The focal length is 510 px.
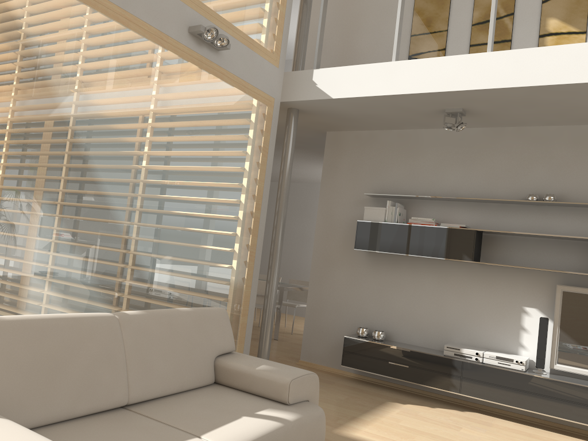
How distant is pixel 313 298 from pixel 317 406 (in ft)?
9.72

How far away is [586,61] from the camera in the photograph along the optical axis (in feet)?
12.0

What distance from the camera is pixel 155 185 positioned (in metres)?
3.71

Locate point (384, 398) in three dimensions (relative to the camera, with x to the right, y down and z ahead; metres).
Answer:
(0.84, 1.66, 4.75)

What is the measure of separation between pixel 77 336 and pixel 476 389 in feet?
11.8

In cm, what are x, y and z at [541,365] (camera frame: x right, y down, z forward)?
(215, 126, 444)

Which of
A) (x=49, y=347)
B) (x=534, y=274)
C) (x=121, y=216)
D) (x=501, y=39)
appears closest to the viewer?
(x=49, y=347)

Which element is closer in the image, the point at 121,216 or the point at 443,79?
the point at 121,216

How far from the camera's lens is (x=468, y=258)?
15.4 ft

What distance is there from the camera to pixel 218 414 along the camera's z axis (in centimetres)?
245

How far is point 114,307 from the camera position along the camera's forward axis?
3463mm

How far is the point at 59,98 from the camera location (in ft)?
9.89

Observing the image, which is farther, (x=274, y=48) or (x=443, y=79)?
(x=274, y=48)

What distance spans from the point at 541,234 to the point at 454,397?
1757 mm

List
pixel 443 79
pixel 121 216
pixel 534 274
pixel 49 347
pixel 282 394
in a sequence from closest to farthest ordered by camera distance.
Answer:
pixel 49 347 → pixel 282 394 → pixel 121 216 → pixel 443 79 → pixel 534 274

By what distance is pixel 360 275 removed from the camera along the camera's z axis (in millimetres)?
5546

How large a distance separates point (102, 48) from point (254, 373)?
2227 mm

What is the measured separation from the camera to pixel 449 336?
4990mm

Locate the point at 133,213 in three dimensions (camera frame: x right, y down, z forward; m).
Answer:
(-1.12, -0.05, 3.55)

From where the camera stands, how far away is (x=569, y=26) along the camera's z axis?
4.76 m

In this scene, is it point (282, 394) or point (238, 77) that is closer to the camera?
point (282, 394)

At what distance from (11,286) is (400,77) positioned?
3.34 metres

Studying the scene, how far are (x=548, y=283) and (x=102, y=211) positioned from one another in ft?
12.6
